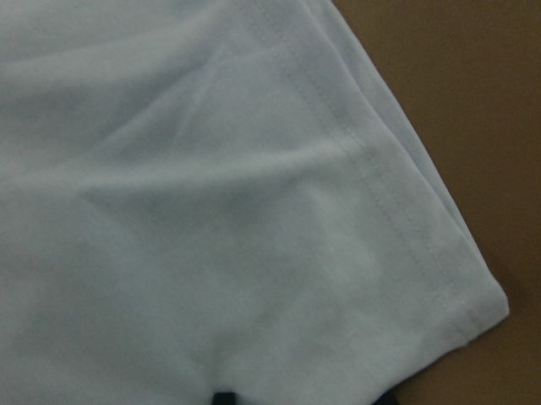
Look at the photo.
distance camera the hemmed cloth at [254, 253]
[centimetres] Answer in a sentence.

The z-distance from the camera to the hemmed cloth at [254, 253] is 14.6 cm.

Is pixel [523, 242] more than 34 cm from where the picture was taken?

Nope.

Is distance camera to pixel [118, 175] smaller than 20 cm?

Yep.

Estimate how far from the lens pixel [218, 380] is. [centimetres] Answer in a sentence.

The estimated depth of pixel [218, 380] from the camera is 14.3 cm.

